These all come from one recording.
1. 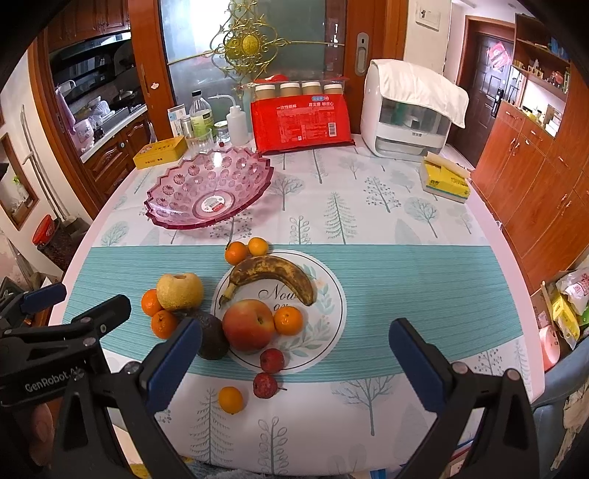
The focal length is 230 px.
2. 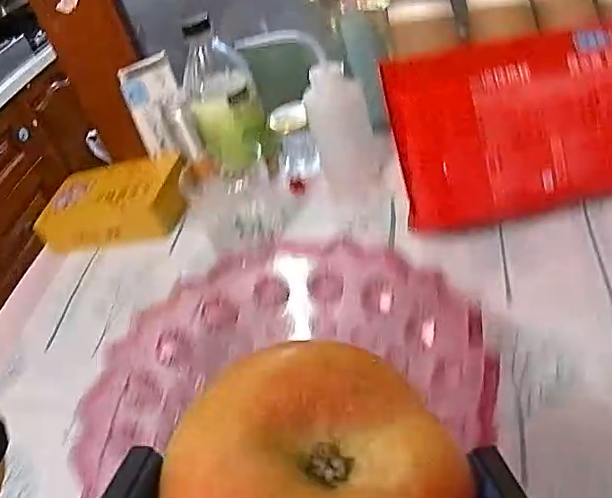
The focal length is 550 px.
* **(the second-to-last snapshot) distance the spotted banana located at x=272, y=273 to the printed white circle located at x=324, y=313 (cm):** 10
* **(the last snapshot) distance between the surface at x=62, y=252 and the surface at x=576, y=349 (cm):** 58
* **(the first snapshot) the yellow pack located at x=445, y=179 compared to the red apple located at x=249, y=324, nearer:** red apple
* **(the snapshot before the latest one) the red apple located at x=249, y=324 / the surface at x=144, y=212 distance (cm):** 43
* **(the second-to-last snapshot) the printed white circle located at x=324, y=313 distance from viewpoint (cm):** 32
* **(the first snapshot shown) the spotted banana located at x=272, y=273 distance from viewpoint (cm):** 34
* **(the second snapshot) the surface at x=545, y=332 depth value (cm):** 38
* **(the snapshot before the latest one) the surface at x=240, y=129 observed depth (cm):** 61
